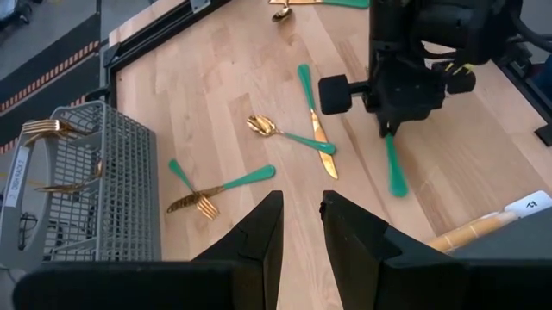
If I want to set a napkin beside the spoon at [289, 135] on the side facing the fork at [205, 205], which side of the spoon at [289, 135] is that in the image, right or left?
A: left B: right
A
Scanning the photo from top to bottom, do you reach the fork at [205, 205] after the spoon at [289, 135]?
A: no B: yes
B
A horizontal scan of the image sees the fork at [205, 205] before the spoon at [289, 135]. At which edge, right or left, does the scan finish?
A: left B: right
B
